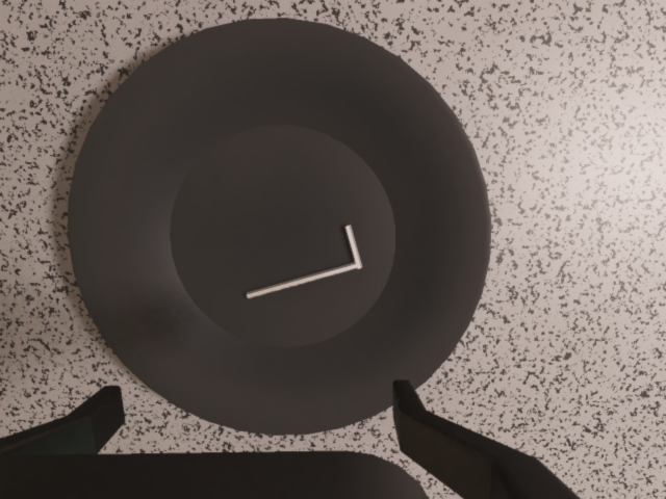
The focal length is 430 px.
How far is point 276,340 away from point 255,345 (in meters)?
0.011

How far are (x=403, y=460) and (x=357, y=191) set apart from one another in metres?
0.156

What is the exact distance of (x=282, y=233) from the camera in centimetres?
21.6

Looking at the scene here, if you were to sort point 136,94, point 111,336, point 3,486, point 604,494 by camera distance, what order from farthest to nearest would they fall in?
1. point 604,494
2. point 111,336
3. point 136,94
4. point 3,486

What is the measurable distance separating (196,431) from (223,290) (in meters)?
0.087

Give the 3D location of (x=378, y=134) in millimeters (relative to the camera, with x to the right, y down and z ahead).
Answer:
(21, -54, 201)

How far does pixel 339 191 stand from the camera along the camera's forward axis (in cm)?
21.1

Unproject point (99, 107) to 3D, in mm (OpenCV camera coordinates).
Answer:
(-113, -69, 208)

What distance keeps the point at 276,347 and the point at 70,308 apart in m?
0.112

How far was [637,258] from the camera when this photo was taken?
0.726ft

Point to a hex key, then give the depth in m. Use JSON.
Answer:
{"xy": [318, 274], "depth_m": 0.217}

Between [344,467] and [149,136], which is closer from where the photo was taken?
[344,467]

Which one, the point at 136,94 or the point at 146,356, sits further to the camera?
the point at 146,356

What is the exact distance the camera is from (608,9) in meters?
0.198

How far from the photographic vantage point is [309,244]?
0.712ft

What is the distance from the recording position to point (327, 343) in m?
0.227

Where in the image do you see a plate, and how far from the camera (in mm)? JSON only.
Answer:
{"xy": [271, 204], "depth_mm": 213}

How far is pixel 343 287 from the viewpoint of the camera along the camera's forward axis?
221 millimetres

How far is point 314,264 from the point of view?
0.718ft
